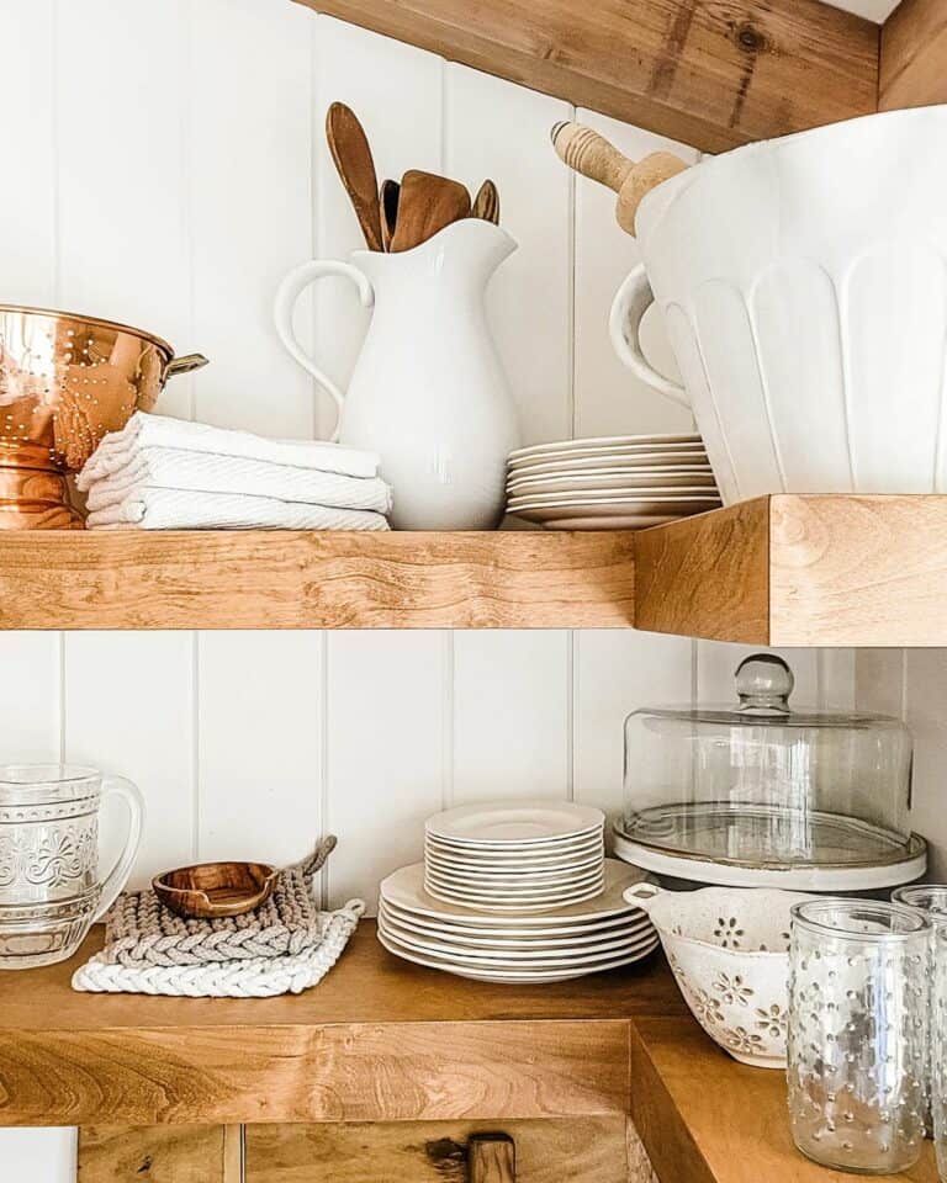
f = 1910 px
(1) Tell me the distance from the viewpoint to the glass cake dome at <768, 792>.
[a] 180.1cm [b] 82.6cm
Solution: a
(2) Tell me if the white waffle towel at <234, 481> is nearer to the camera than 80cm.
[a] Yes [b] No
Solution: b
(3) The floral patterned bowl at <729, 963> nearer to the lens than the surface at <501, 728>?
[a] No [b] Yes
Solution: b
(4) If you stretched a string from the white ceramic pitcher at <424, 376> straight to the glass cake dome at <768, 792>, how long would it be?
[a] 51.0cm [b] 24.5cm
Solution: a
